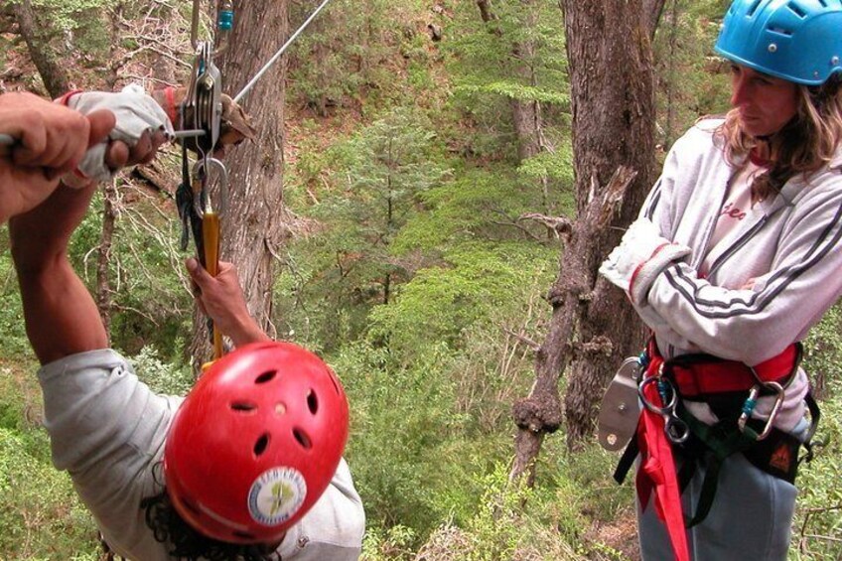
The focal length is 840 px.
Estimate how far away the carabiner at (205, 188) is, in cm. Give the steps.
Edge pixels: (208, 156), (209, 211)
Actual span ≈ 14.2 cm
Span in pixels = sqrt((209 - 208)^2 + (211 - 156)^2) = 55 px
Depth = focal length * actual span / span in pixels = 840 * 14.2 / 55 = 216.9 cm
